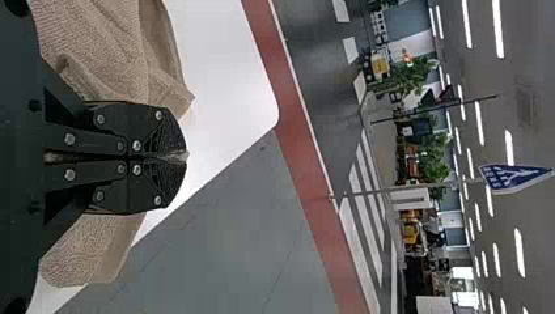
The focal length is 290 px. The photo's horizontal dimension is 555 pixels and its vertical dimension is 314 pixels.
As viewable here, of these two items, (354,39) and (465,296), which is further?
(465,296)

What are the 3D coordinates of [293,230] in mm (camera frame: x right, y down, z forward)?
(101, 629, 2380)

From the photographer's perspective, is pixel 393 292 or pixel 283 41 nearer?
pixel 283 41

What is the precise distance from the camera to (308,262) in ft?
8.311

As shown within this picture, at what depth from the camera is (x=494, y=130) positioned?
6.529 m

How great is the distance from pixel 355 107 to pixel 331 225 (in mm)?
3423

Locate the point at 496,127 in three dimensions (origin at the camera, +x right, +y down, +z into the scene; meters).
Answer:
(4.840, -0.637, 6.339)

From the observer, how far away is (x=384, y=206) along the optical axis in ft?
22.754

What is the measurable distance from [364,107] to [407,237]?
157.11 inches

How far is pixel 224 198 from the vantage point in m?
1.659

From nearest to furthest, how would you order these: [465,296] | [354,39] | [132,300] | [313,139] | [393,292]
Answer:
[132,300], [313,139], [393,292], [354,39], [465,296]

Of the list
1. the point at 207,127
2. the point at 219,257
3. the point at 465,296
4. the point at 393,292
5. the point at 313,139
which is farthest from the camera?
the point at 465,296

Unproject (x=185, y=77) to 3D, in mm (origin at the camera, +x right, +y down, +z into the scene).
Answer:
(-121, -97, 354)

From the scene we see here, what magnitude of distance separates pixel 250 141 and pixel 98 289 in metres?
0.929

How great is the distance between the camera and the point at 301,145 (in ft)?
9.514

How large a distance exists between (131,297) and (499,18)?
6.424 metres

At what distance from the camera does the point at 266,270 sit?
1.914m

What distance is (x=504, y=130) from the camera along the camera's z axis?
19.195 feet

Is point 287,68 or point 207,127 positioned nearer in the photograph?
point 207,127

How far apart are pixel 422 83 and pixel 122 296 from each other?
9033mm

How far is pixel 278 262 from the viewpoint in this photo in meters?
2.068

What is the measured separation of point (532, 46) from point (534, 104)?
2.793 feet

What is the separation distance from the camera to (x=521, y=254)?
5953 mm
